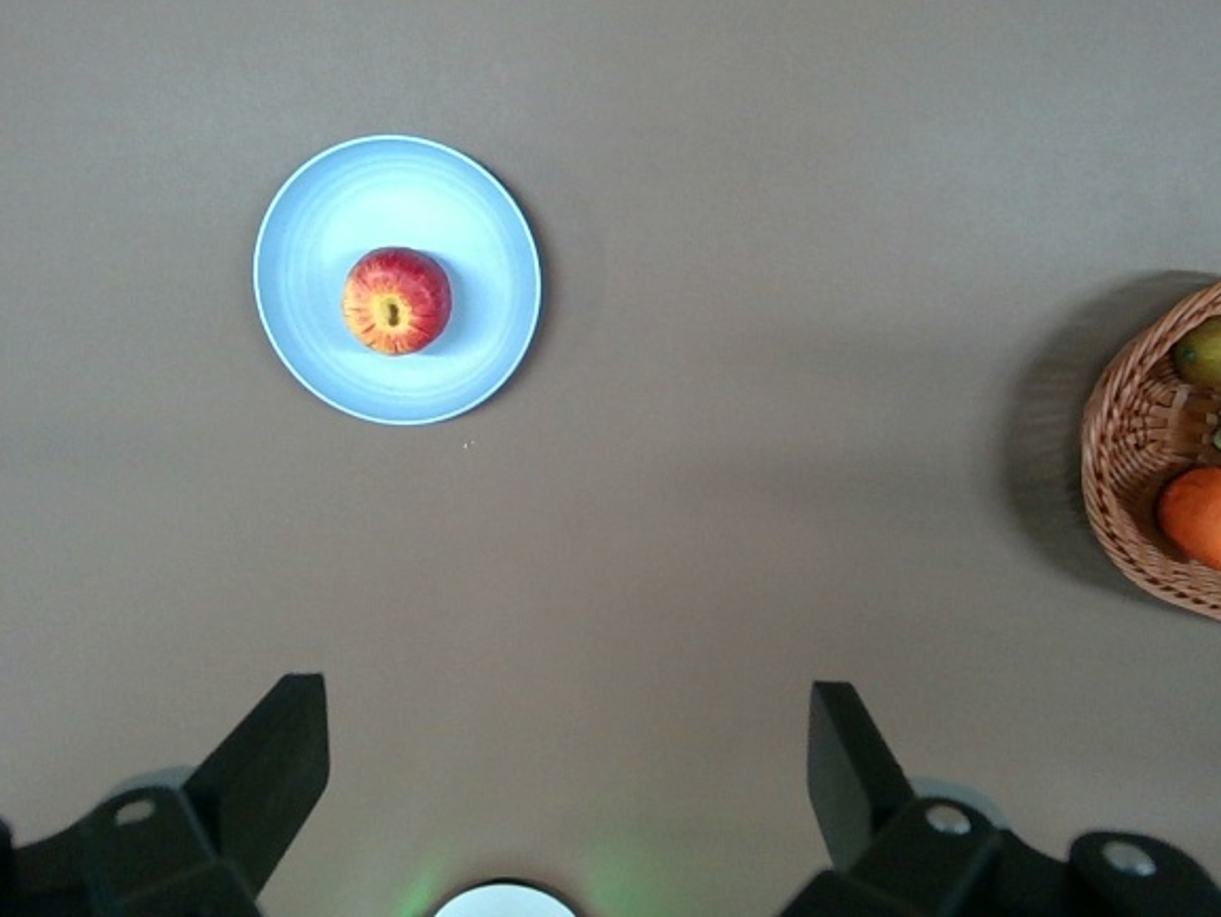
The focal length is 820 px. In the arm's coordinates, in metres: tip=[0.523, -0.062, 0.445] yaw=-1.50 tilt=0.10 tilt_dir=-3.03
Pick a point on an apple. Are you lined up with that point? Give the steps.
Apple: at (396, 292)
Where the gripper would land: (605, 391)
Error right in the picture ~ -0.132 m
Error up in the picture ~ 0.077 m
Picture right, in the arm's axes = (cos(yaw), sin(yaw)) = (cos(-1.50), sin(-1.50)) = (0.071, -0.997)
Picture up, in the arm's axes = (-sin(yaw), cos(yaw)) = (0.997, 0.071)
Move = error right * picture right + error up * picture up = -0.132 * (0.071, -0.997) + 0.077 * (0.997, 0.071) = (0.067, 0.137) m
Goal = tip + move = (0.523, -0.062) + (0.067, 0.137) = (0.590, 0.075) m
Distance to move = sqrt(0.067**2 + 0.137**2) = 0.153 m
Lined up (within 0.02 m)? 0.153 >= 0.02, so no
